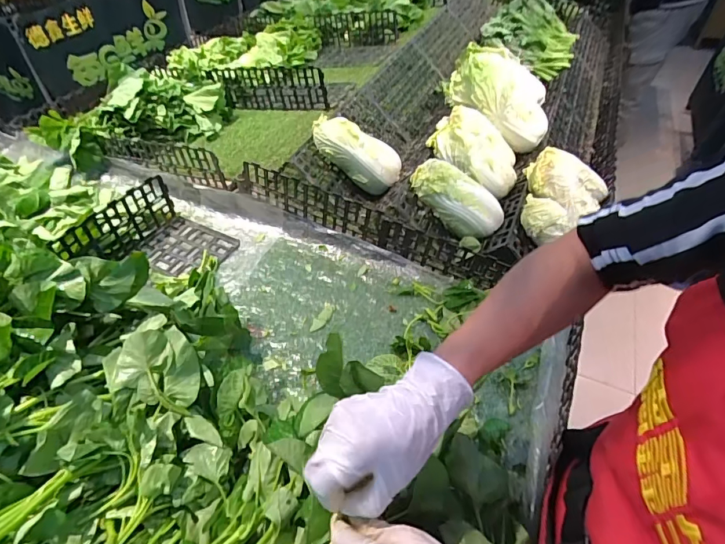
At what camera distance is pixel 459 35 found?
1.548 meters

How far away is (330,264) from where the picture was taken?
85.0cm

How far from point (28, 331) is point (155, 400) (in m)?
0.154

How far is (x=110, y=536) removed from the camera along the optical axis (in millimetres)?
416

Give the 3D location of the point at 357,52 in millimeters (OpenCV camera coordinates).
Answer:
(-16, -756, 1494)

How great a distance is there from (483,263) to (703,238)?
0.495 meters

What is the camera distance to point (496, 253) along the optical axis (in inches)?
30.71

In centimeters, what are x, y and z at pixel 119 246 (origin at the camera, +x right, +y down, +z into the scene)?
(-49.1, -5.1, 86.6)

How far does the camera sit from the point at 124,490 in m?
0.451

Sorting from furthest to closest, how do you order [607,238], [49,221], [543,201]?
[49,221]
[543,201]
[607,238]

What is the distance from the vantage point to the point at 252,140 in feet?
3.603

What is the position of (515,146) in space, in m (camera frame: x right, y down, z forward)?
(0.358, -0.294, 1.022)

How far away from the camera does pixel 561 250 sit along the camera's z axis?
39.6 cm

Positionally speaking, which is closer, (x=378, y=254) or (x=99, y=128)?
(x=378, y=254)

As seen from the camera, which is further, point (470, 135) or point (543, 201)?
point (470, 135)

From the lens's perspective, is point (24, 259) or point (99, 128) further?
point (99, 128)

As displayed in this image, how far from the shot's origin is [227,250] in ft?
2.894

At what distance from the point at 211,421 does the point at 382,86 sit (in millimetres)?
994

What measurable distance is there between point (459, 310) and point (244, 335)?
1.200 feet

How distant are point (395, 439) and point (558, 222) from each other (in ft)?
1.932

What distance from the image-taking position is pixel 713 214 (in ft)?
0.932

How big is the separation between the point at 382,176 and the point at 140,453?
646mm

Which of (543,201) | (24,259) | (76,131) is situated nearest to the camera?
(24,259)
